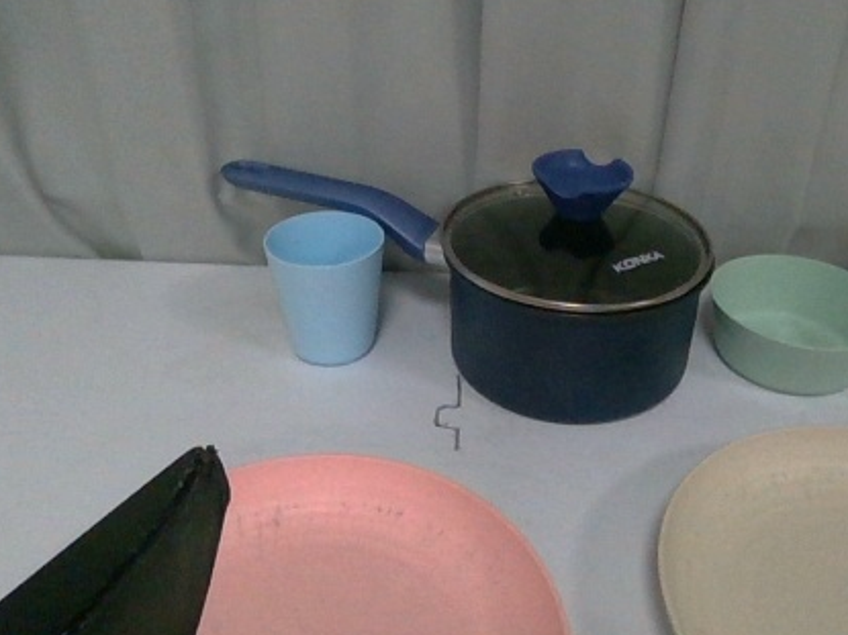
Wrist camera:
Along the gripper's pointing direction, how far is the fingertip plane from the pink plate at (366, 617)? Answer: ~170 mm
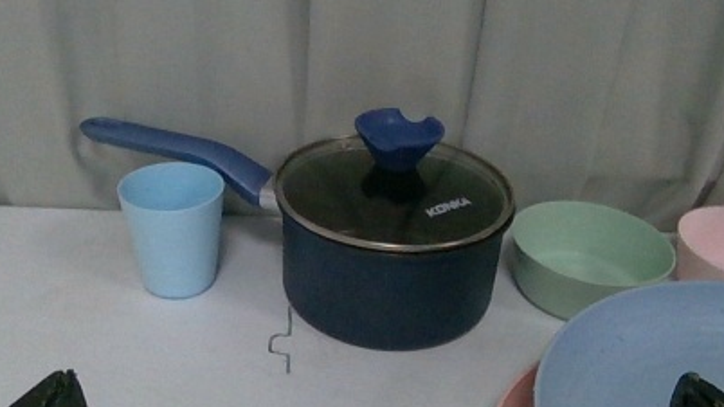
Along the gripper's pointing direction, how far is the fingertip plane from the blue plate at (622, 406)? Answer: ~244 mm
